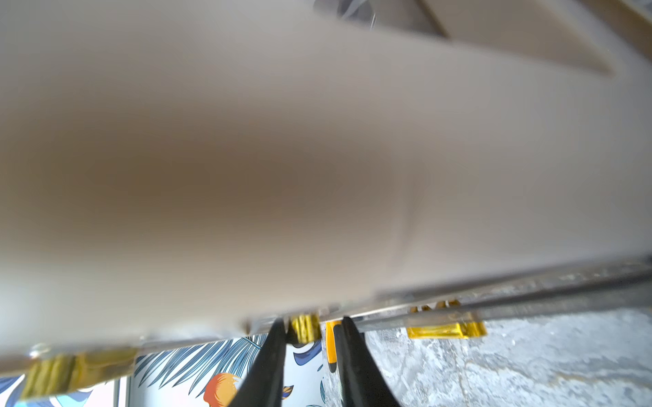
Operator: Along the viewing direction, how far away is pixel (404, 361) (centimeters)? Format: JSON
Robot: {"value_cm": 24.0}
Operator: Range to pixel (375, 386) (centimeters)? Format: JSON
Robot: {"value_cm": 6.2}
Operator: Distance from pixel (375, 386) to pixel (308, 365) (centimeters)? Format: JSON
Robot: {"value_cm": 57.7}
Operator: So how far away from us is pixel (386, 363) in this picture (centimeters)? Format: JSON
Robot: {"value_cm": 27.1}
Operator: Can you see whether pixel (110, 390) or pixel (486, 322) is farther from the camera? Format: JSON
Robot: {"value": "pixel (110, 390)"}
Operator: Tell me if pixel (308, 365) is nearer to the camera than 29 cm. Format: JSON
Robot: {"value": false}
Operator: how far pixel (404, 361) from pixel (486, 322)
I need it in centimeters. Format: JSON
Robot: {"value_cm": 11.4}
